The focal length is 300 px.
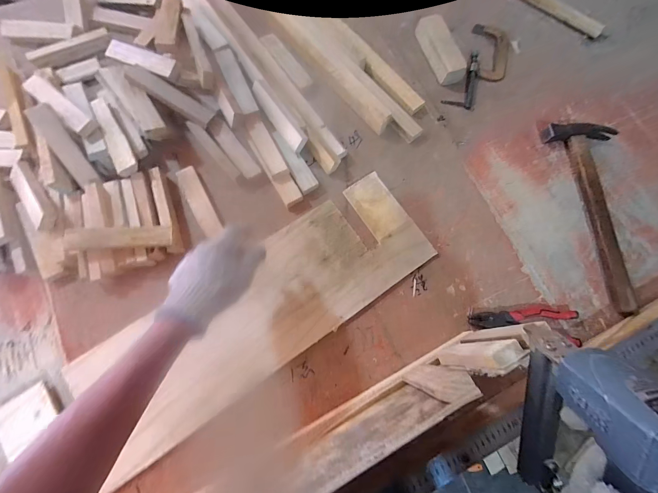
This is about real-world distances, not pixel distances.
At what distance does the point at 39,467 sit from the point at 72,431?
2.6 cm

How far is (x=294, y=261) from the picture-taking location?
52.7 centimetres

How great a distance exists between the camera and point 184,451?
1.512 feet

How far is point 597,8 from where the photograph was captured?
31.37 inches

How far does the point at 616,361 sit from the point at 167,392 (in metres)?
0.550

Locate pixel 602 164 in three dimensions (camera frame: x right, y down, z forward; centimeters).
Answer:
(59.6, -17.8, 64.4)

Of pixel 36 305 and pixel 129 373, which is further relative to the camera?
pixel 36 305

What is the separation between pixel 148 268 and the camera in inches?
20.79

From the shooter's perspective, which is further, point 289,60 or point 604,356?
point 289,60

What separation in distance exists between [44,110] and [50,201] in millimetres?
156

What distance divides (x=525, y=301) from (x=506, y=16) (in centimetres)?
69.4

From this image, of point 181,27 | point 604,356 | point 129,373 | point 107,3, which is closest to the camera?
point 604,356

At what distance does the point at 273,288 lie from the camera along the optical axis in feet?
1.673

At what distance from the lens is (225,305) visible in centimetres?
34.0

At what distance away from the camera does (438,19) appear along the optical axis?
0.660 m

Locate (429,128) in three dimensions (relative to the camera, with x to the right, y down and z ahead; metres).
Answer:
(0.214, -0.252, 0.631)

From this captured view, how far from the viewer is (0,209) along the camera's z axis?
49.8cm

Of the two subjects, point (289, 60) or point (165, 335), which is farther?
point (289, 60)

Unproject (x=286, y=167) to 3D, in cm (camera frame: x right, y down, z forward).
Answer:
(-7.8, -14.7, 54.7)

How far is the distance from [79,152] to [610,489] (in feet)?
2.647

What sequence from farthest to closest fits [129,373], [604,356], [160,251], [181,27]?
[181,27] → [160,251] → [129,373] → [604,356]

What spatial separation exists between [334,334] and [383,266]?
149mm

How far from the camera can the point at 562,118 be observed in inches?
26.35
